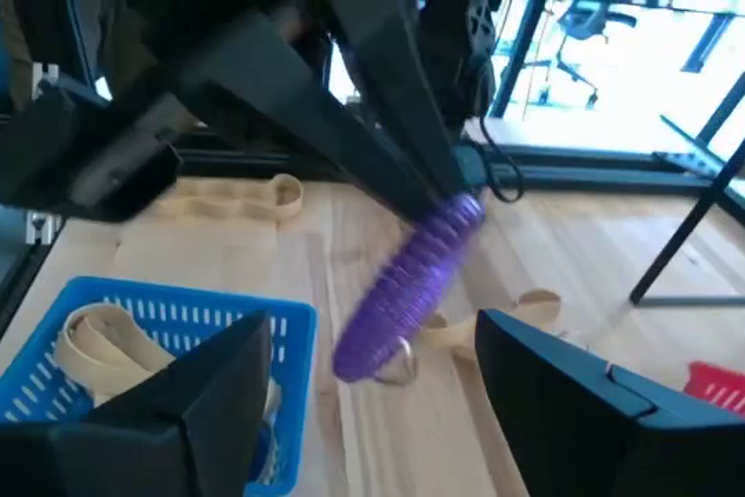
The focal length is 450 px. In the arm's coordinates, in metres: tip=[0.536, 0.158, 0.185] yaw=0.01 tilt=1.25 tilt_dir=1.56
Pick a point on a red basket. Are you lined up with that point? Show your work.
Red basket: at (737, 392)
Where the gripper would land if lowered straight down: (383, 324)
Error right in the image ≈ 0.251 m
Error up in the image ≈ 0.087 m, ignoring height (the point only appears below the landing spot because of the viewpoint)
Image right, in the arm's axes = (cos(yaw), sin(yaw)) = (cos(0.01), sin(0.01)) = (1.000, 0.010)
Image up, in the arm's axes = (-sin(yaw), cos(yaw)) = (-0.010, 1.000)
Move = error right × image right + error up × image up = 0.251 × (1.000, 0.010) + 0.087 × (-0.010, 1.000) = (0.250, 0.090) m
New position = tip + move = (0.536, 0.158) + (0.250, 0.090) = (0.786, 0.248) m
Length of the move = √(0.250² + 0.090²) = 0.266 m
Lined up (within 0.02 m)? 0.266 ≥ 0.02, so no
